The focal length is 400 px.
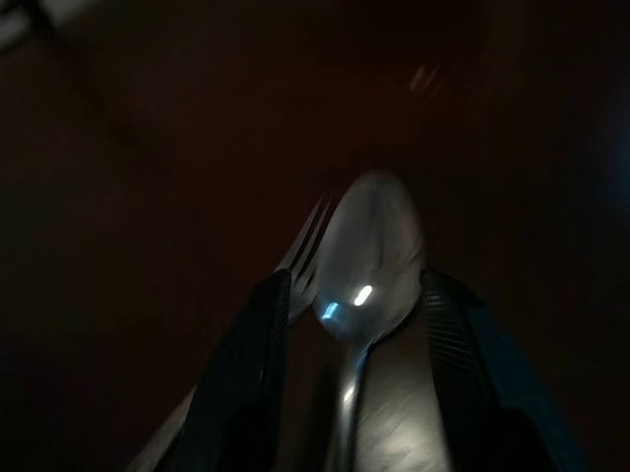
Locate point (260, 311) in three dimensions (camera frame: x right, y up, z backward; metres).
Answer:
(-0.012, -0.017, -0.087)

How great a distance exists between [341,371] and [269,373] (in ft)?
0.183

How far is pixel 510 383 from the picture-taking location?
68 millimetres

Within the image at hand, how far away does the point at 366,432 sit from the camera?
0.114 meters

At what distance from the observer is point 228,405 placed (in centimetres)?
6.6

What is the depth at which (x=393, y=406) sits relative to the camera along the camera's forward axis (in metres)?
0.116

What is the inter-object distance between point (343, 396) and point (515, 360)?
61 mm

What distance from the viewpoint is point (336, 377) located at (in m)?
0.123

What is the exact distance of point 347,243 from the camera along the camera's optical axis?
0.136 meters

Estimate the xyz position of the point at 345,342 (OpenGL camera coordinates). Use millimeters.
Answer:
(9, -34, -126)

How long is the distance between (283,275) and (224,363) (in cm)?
3.2

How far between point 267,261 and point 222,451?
3.93 inches

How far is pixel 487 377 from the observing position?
0.069 meters

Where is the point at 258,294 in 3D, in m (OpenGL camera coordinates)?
(-0.013, -0.014, -0.094)

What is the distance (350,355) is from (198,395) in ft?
0.208

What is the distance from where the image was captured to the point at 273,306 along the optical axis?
88 millimetres

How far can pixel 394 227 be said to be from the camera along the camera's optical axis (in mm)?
135

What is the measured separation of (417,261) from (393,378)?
37 mm
